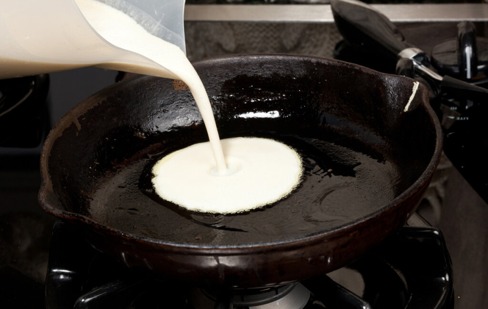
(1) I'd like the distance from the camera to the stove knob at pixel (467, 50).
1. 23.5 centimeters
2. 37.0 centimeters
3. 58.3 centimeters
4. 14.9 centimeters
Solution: 3.
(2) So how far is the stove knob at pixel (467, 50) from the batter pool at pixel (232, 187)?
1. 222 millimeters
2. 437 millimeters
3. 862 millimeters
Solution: 1.
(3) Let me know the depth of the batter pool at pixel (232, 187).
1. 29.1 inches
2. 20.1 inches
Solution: 2.
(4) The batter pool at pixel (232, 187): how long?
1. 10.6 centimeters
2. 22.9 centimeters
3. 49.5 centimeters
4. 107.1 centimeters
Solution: 1.
